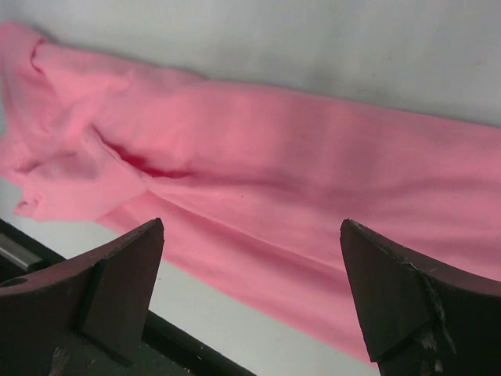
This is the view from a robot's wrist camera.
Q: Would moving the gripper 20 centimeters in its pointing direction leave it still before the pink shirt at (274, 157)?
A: No
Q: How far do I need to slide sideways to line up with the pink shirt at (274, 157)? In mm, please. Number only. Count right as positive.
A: 18
